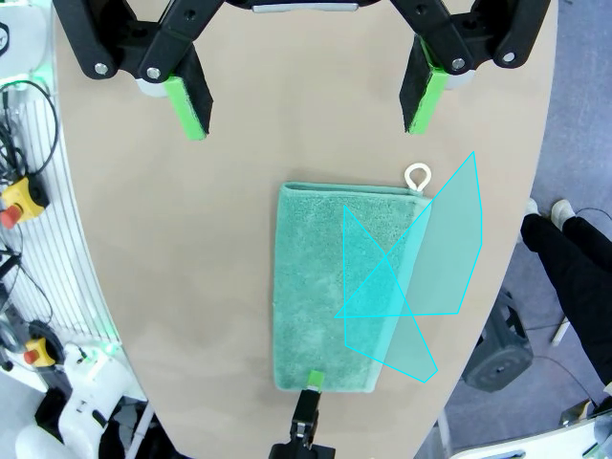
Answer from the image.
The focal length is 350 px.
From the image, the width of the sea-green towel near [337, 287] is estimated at 173 mm.
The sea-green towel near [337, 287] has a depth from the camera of 441 mm.
